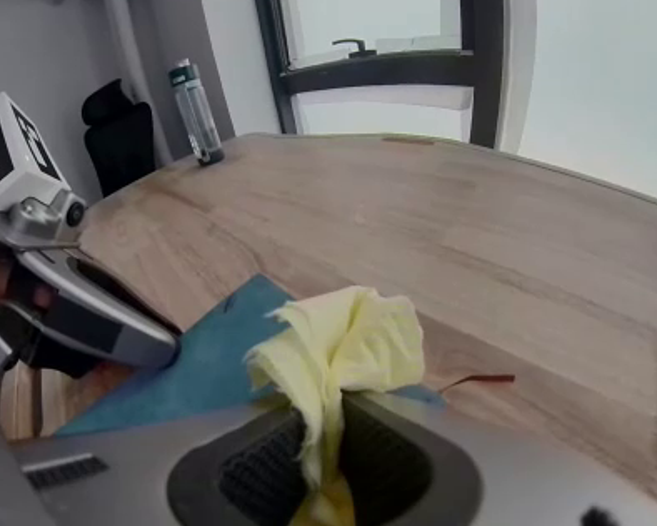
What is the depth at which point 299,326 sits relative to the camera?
10.0cm

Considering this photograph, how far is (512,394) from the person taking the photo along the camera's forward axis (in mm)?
104

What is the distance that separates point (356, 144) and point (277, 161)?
0.168m

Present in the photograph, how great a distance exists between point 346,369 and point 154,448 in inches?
2.81

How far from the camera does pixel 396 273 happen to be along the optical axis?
18.8cm

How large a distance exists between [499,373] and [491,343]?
19 mm

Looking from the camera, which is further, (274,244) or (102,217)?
(102,217)

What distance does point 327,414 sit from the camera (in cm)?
9.2

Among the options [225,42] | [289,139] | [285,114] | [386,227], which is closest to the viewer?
[386,227]

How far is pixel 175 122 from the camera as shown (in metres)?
1.289

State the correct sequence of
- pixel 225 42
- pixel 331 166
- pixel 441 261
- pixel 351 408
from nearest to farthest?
pixel 351 408 → pixel 441 261 → pixel 331 166 → pixel 225 42

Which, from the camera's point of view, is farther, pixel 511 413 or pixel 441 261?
pixel 441 261

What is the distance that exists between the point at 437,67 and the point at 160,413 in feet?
3.118

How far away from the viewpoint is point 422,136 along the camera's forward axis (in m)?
0.501

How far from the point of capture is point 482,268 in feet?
0.578

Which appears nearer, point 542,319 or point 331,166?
point 542,319

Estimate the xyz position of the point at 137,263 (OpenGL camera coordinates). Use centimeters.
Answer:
(-23.5, 0.0, -26.8)

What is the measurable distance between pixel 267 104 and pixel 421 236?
3.847ft

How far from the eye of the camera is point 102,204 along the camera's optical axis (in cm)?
56.5

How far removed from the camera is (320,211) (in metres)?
0.284

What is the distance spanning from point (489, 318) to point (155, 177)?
0.825m

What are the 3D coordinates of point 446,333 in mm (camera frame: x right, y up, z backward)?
(71, -42, -141)

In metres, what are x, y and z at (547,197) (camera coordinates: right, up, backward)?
(0.266, 0.079, -0.244)
